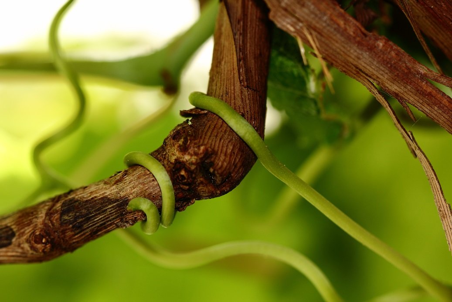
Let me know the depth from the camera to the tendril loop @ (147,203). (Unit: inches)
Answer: 4.6
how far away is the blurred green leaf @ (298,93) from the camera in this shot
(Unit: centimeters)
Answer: 16.7
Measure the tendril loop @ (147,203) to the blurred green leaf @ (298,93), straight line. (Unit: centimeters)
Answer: 6.5
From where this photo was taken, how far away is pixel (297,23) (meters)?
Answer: 0.117
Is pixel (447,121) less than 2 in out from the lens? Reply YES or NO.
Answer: NO
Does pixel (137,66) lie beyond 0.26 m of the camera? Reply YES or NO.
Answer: NO
